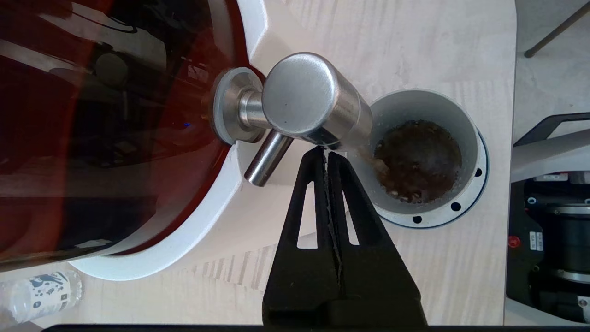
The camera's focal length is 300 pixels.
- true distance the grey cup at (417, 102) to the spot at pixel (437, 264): 19.2 cm
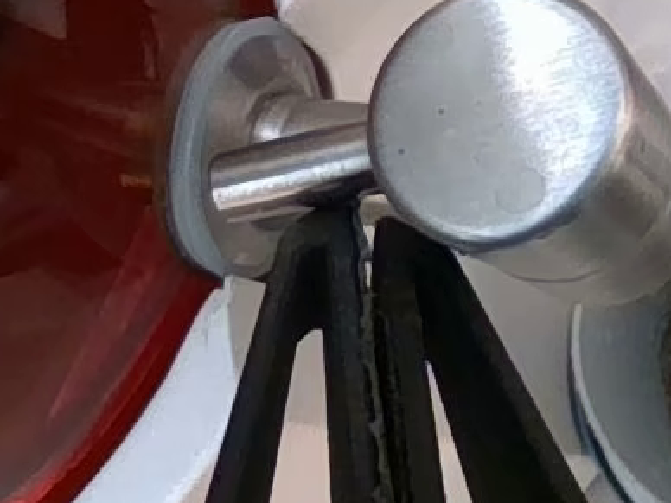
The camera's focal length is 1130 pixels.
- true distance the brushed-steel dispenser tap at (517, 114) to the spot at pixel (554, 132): 0.4 cm
